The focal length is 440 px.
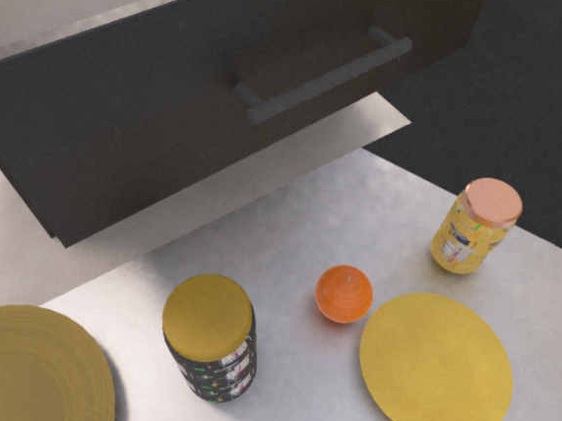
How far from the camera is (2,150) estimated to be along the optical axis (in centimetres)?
24.0

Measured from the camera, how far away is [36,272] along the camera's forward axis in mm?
514

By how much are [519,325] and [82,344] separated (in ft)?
1.564

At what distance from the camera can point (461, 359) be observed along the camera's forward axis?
469 millimetres

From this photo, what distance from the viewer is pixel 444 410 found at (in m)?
0.438

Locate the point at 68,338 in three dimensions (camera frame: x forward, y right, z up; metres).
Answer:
(0.453, -0.222, -0.135)

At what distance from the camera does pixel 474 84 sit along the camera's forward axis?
875 mm

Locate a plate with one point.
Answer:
[436, 368]

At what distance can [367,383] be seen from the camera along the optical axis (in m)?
0.438

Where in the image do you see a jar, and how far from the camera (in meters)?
(212, 336), 0.331 meters

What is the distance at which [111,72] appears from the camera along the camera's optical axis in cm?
24.9

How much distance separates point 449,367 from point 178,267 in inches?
12.67

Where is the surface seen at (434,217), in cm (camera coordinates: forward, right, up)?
(58.2, 20.1, -1.0)

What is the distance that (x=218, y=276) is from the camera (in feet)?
1.182

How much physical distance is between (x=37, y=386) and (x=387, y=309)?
1.223 feet
